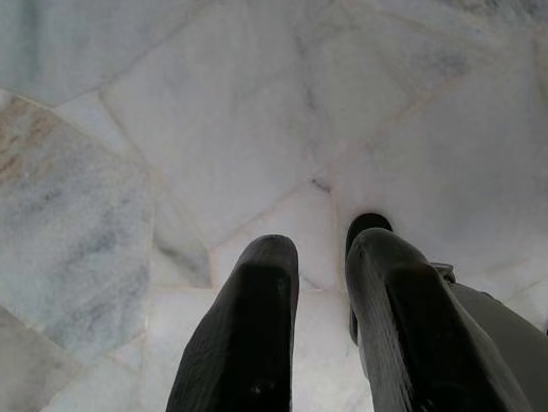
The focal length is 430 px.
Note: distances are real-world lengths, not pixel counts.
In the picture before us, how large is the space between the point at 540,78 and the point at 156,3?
1.924 ft

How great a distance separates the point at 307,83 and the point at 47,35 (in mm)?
432

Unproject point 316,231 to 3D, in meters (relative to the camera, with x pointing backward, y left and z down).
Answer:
(-0.644, -0.064, 0.038)

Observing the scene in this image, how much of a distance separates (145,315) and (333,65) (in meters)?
0.482

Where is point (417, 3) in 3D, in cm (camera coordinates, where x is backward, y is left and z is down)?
(-62.9, -20.9, -29.5)

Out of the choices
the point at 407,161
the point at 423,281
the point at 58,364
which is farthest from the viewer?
the point at 58,364

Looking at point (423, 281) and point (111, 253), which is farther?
point (111, 253)

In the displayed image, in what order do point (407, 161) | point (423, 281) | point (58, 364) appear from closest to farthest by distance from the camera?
point (423, 281)
point (407, 161)
point (58, 364)

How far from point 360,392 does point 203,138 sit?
45.2 cm

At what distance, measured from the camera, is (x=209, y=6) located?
674 mm

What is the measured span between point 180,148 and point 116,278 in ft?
0.751

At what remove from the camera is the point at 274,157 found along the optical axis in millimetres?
655

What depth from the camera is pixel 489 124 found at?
0.612 metres

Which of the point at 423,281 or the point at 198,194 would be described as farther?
the point at 198,194

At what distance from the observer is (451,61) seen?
2.033ft

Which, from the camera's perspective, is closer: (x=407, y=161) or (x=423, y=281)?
(x=423, y=281)

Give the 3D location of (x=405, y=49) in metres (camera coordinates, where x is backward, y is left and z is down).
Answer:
(-0.629, -0.192, -0.229)

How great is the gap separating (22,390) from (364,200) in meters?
0.636

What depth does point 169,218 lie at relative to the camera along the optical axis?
68.1 cm

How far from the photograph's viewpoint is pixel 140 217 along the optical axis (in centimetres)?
68.8

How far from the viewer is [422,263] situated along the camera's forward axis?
7.7cm

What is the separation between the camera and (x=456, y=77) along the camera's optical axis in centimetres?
61.8

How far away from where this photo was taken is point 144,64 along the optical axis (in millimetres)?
689
